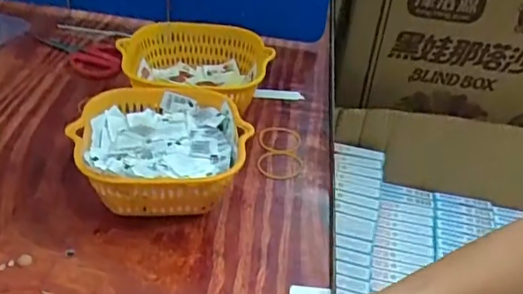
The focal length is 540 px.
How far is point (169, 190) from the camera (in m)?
0.449
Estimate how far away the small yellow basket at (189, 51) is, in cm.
59.4
